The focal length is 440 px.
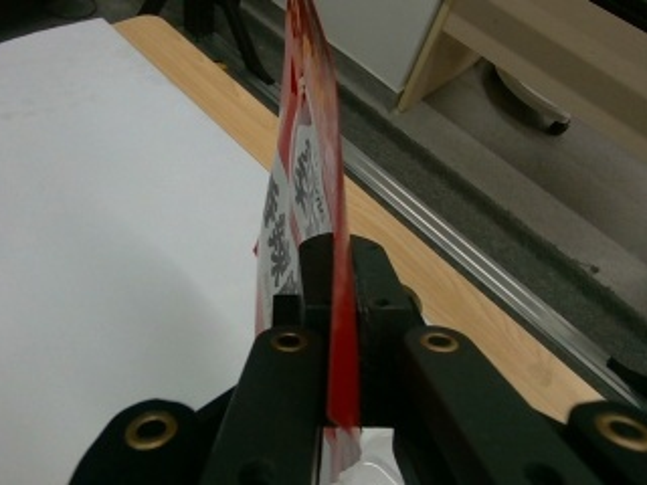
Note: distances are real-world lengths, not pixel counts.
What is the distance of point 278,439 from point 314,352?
19 mm

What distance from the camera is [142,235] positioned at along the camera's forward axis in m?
0.41

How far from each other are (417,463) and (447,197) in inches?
55.08

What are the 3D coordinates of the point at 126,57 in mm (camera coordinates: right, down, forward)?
(-250, -235, 541)

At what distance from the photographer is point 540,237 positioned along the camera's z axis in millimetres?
1393

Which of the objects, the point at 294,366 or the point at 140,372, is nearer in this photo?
the point at 294,366

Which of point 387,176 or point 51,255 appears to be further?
point 387,176

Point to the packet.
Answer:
(316, 152)

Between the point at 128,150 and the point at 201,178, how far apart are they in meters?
0.09

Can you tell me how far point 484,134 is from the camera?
1620 mm

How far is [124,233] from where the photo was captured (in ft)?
1.33

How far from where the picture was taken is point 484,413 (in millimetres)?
56

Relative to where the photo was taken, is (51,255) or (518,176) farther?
(518,176)

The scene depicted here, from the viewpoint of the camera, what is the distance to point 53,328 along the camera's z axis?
342 millimetres

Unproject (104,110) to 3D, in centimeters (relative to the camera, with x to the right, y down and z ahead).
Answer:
(-25.0, -15.1, 48.5)

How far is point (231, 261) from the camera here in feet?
1.36

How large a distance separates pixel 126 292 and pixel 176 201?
0.11 m

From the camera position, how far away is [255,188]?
18.50 inches
